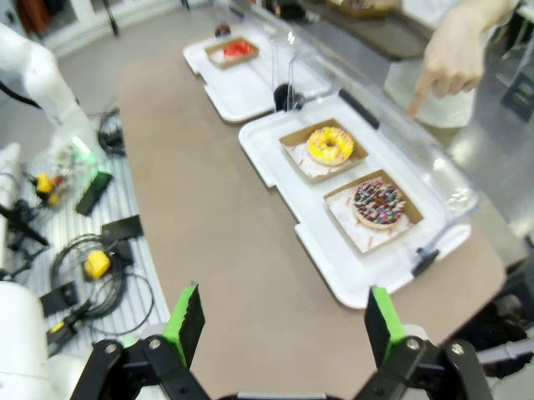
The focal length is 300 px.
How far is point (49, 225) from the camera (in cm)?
75.8
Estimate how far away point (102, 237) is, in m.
0.699
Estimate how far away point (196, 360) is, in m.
0.430
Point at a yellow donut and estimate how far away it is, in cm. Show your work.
Position in the image: (330, 146)
Edge pixels: (308, 146), (353, 146)
Apparent size = 353 − 308 = 45 px
True size ≈ 9.2 cm
Distance from the camera = focal length × true size / apparent size = 300 × 9.2 / 45 = 61.3 cm
